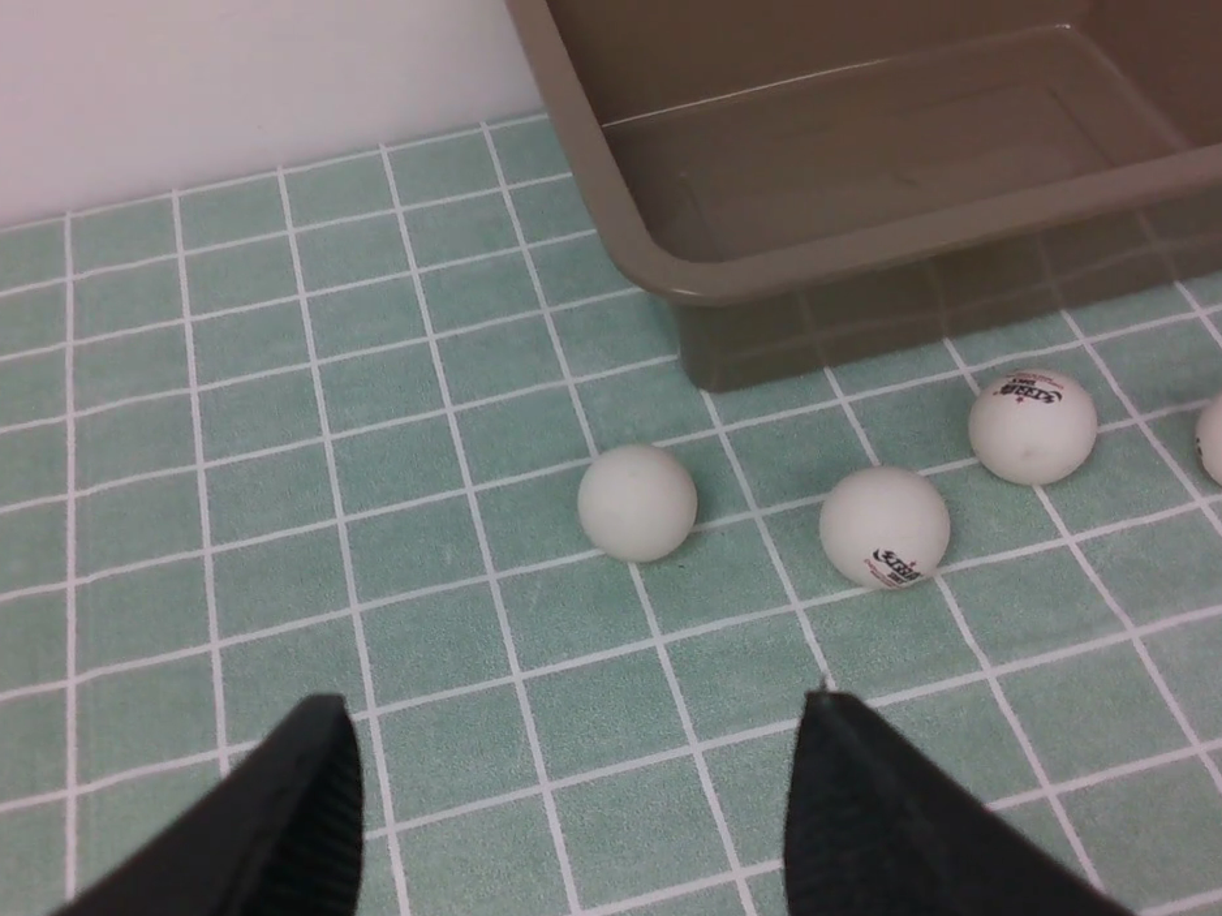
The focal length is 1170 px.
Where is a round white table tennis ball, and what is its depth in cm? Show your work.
Location: (882, 510)
Endpoints: (820, 527), (949, 527)
Size in the image = 949 − 820 = 129 px
Physical size ≈ 3.9 cm
Depth = focal length × physical size ÷ size in the image = 1170 × 3.9 ÷ 129 = 35.4 cm
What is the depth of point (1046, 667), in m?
0.37
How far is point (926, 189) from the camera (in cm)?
50.7
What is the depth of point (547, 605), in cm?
39.8
